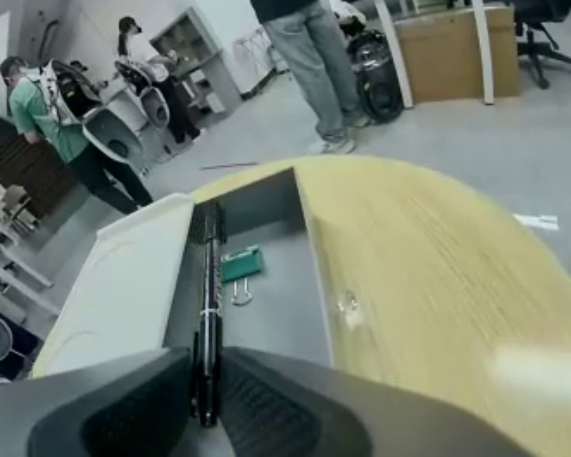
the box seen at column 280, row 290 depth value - 9 in
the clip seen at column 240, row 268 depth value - 9 in
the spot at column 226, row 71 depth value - 111 in
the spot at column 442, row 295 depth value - 7 in
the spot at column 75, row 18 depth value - 100 in
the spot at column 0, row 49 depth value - 71 in
